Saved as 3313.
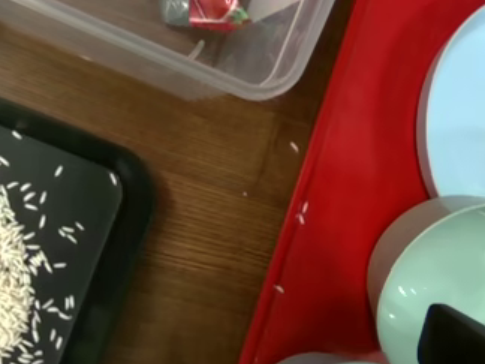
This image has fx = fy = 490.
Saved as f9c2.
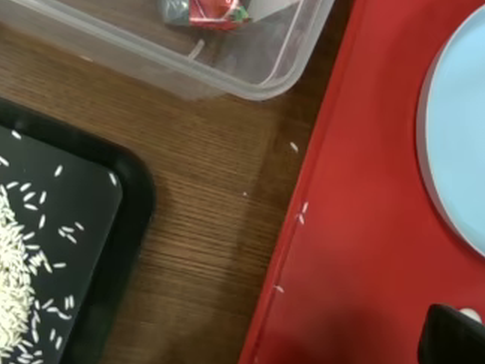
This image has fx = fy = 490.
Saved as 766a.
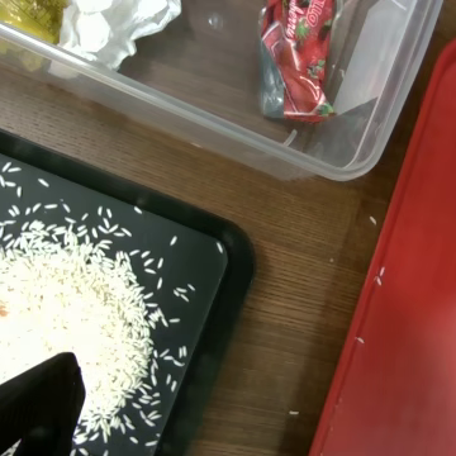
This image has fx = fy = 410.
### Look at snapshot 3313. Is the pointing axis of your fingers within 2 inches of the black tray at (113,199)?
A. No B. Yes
A

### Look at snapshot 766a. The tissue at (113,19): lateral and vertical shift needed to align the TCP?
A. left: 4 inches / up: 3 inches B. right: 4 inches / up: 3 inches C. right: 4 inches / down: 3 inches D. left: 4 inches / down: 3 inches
A

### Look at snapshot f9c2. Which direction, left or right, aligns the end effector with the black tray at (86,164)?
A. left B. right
A

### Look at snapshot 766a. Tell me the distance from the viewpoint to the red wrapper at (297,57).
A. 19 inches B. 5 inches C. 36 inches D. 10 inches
D

